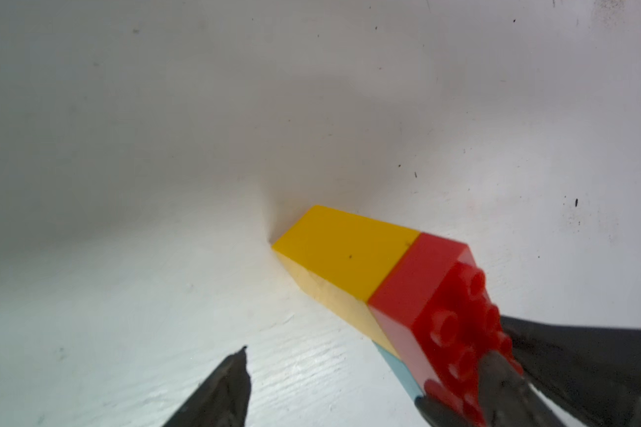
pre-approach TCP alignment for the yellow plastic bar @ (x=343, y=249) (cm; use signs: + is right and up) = (-0.9, +0.2)
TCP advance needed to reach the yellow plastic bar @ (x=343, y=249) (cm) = 5.0
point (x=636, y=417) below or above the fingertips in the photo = below
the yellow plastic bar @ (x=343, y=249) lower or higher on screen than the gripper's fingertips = higher
